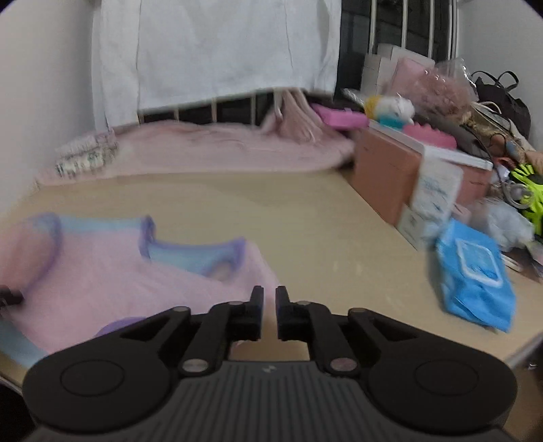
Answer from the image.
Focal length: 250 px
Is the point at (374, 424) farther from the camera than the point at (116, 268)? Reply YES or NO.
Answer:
NO
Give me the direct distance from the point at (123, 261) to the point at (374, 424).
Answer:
about 319 millimeters
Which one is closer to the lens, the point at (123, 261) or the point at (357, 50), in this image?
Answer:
the point at (123, 261)
